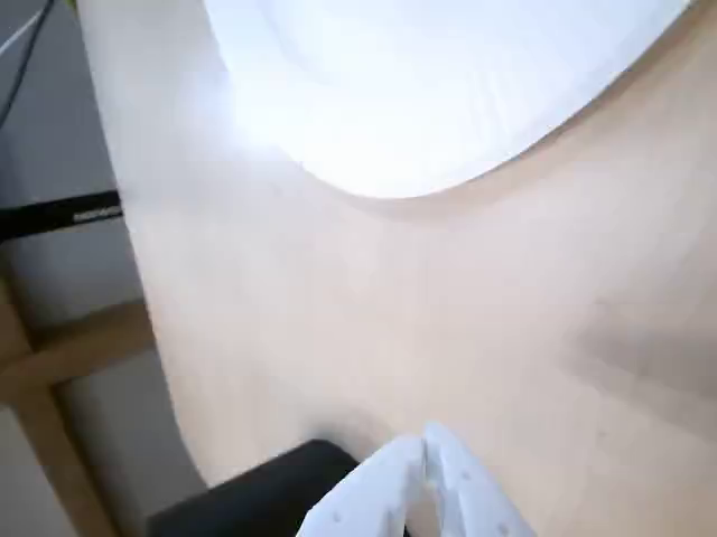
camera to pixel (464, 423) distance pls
About 20.1 centimeters from the camera.

